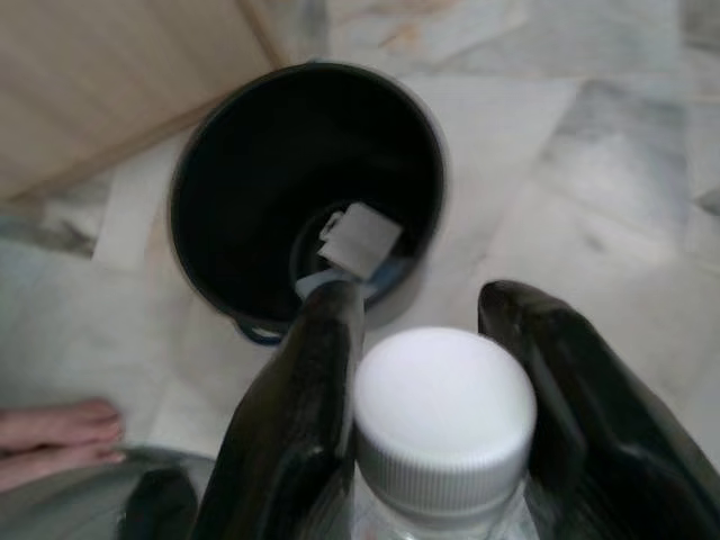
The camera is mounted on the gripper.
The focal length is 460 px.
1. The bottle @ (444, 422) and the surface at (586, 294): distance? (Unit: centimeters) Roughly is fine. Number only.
66
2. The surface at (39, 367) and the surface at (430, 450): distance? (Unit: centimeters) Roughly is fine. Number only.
99
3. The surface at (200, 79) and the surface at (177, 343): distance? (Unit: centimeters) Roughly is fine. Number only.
44
